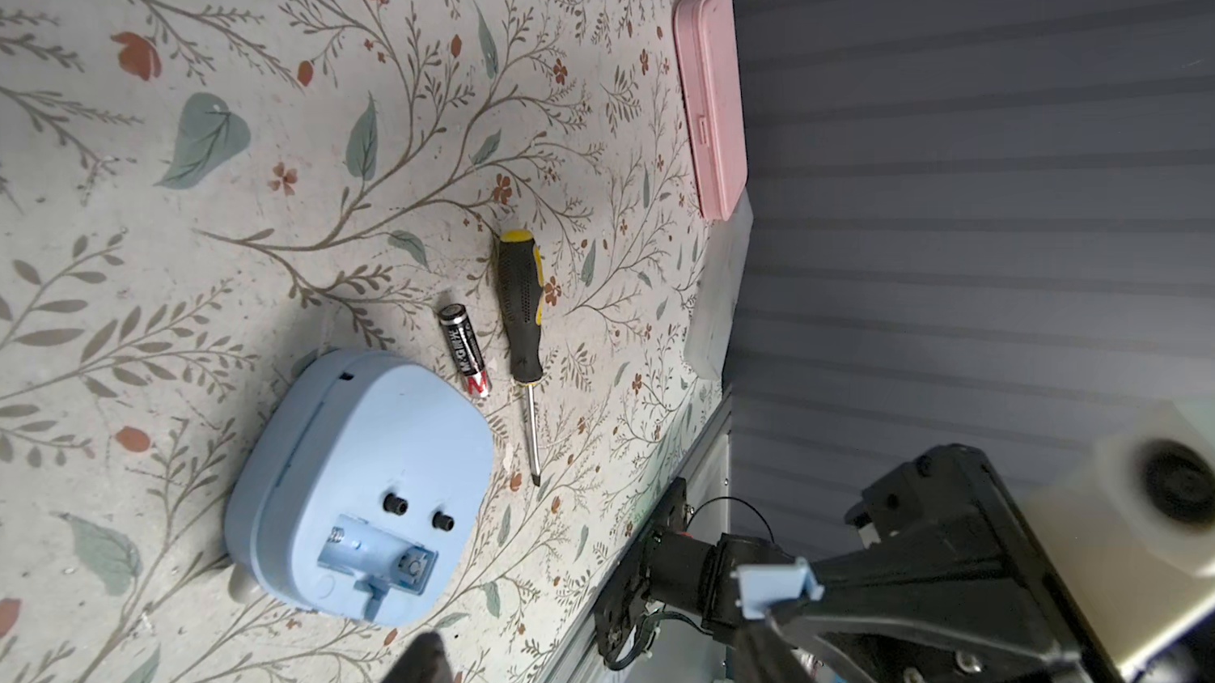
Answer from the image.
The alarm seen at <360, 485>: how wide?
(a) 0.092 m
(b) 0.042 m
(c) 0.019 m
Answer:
a
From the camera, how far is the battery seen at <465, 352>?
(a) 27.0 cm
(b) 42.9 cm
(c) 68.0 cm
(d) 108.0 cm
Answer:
a
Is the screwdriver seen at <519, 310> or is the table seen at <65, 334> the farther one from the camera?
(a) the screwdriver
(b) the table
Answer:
a
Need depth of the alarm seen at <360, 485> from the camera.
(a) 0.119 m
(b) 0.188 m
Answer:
b
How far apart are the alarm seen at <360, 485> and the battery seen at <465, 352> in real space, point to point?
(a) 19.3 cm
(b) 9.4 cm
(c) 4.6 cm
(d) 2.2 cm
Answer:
b
